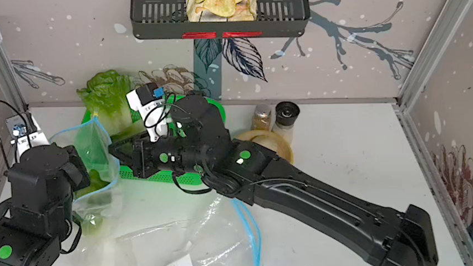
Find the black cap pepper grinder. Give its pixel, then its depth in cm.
(288, 111), 105.4 cm
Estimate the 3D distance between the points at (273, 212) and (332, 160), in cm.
60.4
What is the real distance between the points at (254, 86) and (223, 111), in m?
0.223
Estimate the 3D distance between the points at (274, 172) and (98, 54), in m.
0.772
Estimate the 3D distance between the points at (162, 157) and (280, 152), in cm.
51.9
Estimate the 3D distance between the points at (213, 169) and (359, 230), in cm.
20.8
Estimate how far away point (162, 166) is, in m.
0.642
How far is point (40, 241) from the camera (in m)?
0.481
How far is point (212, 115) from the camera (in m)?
0.559
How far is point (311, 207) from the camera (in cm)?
51.9
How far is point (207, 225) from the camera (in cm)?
92.3
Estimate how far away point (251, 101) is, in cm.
127.0
